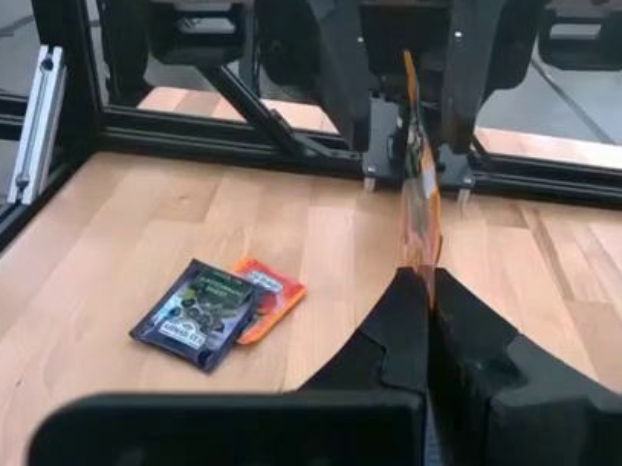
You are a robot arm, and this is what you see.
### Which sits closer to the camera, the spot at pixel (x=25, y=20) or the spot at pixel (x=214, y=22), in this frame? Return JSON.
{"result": "spot at pixel (x=214, y=22)"}

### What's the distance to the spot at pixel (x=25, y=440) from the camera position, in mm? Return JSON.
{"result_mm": 304}

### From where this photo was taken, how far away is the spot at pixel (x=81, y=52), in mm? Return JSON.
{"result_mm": 497}

